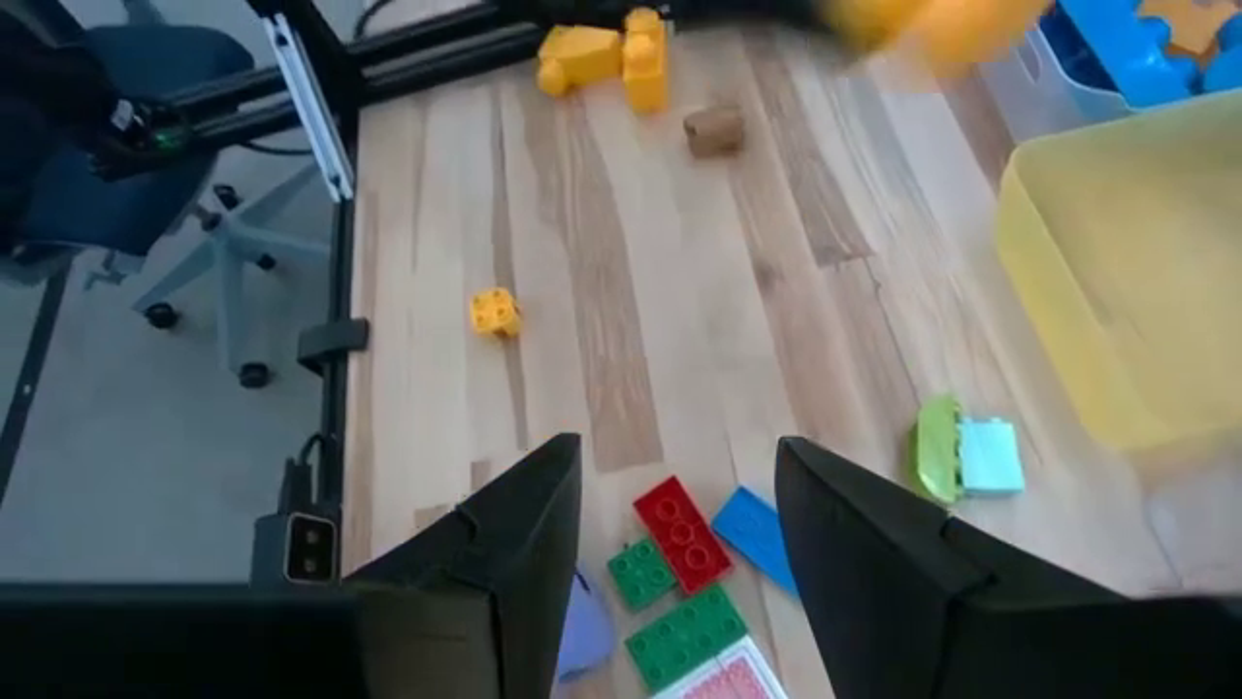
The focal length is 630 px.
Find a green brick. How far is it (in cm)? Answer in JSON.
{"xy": [684, 639], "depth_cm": 35.1}
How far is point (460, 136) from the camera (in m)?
0.57
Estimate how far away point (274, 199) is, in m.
1.66
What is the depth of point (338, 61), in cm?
57.7
